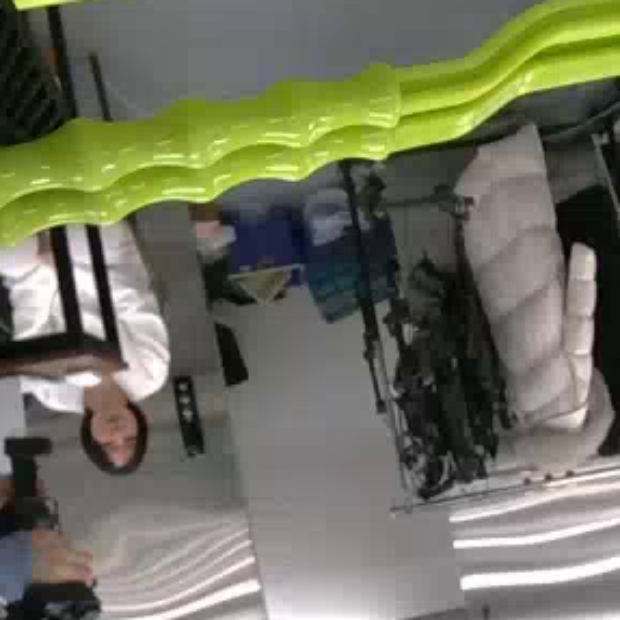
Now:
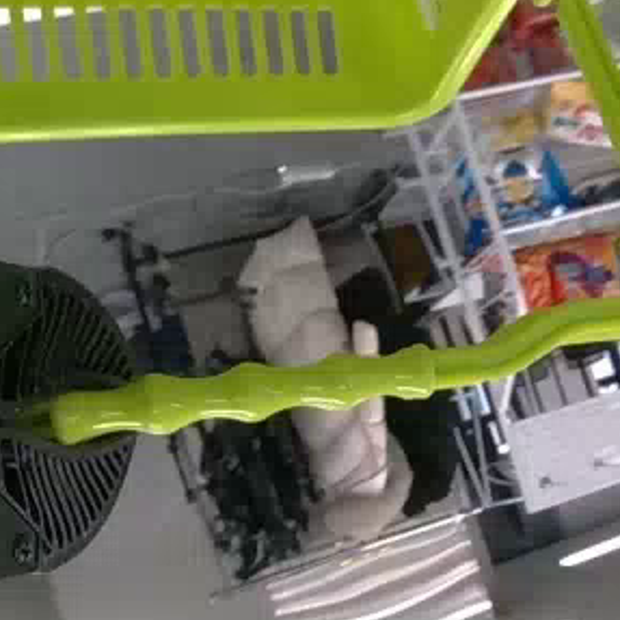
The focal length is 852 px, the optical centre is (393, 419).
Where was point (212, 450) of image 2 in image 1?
[409, 364]
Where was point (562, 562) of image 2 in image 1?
out of view
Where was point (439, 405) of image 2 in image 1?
out of view
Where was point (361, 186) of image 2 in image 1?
[599, 93]
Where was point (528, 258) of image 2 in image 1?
out of view
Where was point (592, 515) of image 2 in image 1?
out of view
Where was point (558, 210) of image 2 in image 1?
out of view
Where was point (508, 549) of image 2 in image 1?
out of view
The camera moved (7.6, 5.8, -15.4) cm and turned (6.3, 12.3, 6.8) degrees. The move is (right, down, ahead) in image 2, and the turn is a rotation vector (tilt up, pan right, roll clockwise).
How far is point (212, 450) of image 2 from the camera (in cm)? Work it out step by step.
Match in image 1: (409, 364)
Lens distortion: small
Corrected for the turn = (409, 364) rotated by (-6.3, -12.3, -6.8) degrees = (223, 467)
Shift in y = 467 − 450 = 17 px
Pixels from centre = 467 − 419 = 48 px
Depth = (focal length × move down − pixels from centre × move ahead) ÷ shift = (852 × 5.8 − 48 × (-15.4)) ÷ 17 = (4941.6 − (-739.2)) ÷ 17 = 5680.8 ÷ 17 = 334.2 cm
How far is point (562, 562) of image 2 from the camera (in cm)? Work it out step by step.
Match in image 1: out of view, so can't triangulate
Depth ≈ 826.9 cm
